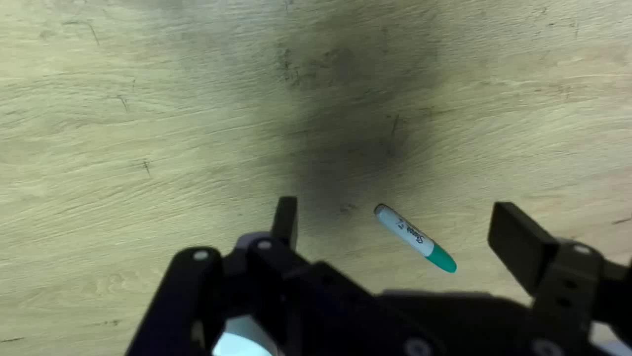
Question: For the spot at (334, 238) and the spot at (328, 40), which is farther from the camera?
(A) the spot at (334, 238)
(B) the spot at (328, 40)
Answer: (A)

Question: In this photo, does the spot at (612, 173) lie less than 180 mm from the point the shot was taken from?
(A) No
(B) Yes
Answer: (A)

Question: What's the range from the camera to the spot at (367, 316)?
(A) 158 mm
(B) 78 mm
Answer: (B)

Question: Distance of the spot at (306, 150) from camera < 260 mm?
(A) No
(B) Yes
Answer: (A)

